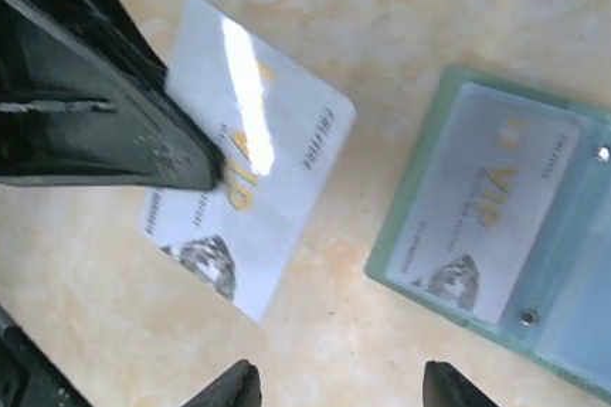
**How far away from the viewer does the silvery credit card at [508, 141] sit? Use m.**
0.256 m

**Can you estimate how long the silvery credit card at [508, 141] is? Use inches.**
3.6 in

